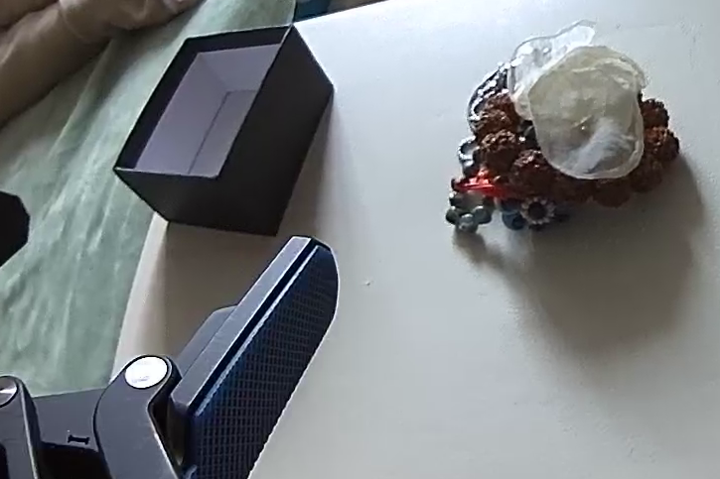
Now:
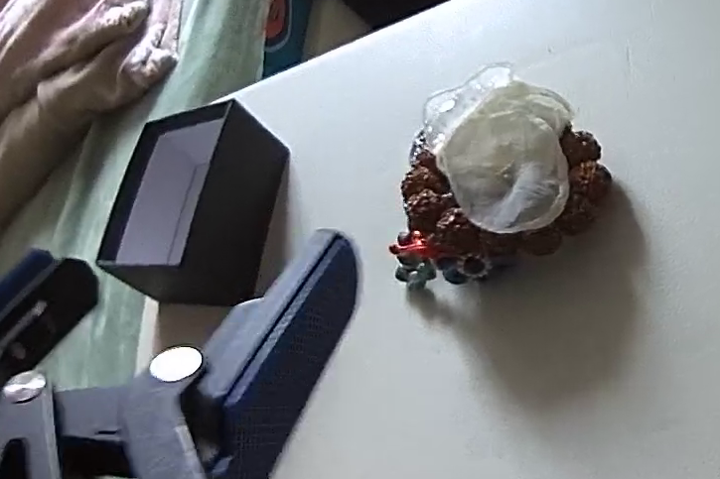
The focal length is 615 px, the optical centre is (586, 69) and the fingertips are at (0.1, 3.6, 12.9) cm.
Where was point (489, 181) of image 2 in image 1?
[566, 130]
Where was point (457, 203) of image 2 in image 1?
[537, 145]
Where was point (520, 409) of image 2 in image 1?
[570, 356]
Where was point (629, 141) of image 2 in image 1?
[691, 115]
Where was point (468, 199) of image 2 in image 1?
[547, 144]
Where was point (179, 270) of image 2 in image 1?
[210, 184]
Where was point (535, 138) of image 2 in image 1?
[617, 95]
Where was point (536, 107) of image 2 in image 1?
[617, 69]
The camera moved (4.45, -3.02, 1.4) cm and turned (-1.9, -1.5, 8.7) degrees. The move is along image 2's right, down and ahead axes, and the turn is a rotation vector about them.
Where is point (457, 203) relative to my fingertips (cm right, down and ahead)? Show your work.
Match in image 1: (537, 145)
Lens distortion: small
With the camera's turn undone = (537, 145) rotated by (1.9, 1.5, -8.7) degrees = (564, 130)
Parallax in x = 564 - 457 = 107 px
Pixels from centre = 564 - 586 = -22 px
Depth = (focal length × move right - pixels from centre × move ahead) / parallax = (615 × 4.45 - (-22) × 1.4) / 107 = (2736.75 - (-30.8)) / 107 = 2767.55 / 107 = 25.9 cm
Right of the camera ≈ -5.6 cm
Down from the camera ≈ 5.9 cm
From the fingertips = (right, down, depth) - fingertips = (-5.6, 5.9, 25.9) - (0.1, 3.6, 12.9) = (-5.7, 2.3, 13.0) cm
Between the fingers? no
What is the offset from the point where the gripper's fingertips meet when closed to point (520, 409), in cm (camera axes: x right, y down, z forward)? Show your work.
Match in image 1: (570, 356)
Lens distortion: too large to triangulate
Depth by eye ≈ 22.8 cm
Right of the camera ≈ -2.7 cm
Down from the camera ≈ 14.3 cm
From the fingertips = (right, down, depth) - fingertips = (-2.7, 14.3, 22.8) - (0.1, 3.6, 12.9) = (-2.8, 10.7, 9.9) cm
Between the fingers? no
